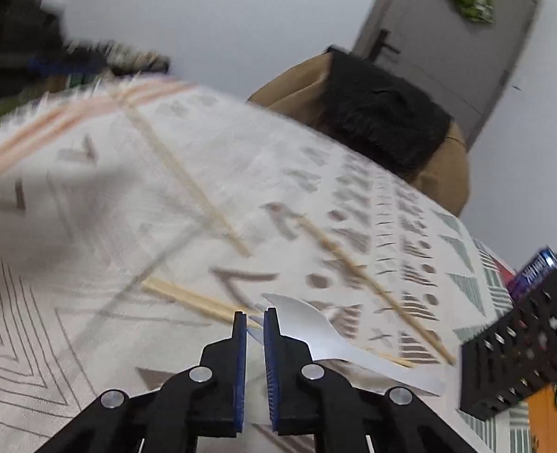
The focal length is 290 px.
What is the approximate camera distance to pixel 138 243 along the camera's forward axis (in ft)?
0.57

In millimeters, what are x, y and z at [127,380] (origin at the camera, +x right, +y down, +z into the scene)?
(-73, 75, 112)

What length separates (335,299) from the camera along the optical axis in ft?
0.68

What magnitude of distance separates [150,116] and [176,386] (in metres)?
0.33

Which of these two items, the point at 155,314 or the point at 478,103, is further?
the point at 478,103

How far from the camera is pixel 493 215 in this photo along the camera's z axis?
1.06 metres

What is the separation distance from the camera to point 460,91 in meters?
1.28

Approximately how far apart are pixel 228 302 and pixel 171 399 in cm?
11.1

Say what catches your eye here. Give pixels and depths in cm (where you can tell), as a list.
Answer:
- black perforated holder [528,349]
- white plastic spoon [304,326]: 17.5 cm
- black garment [383,120]: 51.1 cm

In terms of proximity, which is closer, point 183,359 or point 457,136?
point 183,359

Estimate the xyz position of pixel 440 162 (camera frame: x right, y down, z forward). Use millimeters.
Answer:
(345, -137, 529)

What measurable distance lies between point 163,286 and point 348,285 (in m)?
0.14

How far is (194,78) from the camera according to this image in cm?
160.7

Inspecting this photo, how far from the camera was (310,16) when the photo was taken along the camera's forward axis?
126.5cm

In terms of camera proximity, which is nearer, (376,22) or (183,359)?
(183,359)

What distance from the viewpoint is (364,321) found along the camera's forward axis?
200mm

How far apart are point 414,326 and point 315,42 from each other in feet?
5.21

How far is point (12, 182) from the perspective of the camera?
16.3 cm
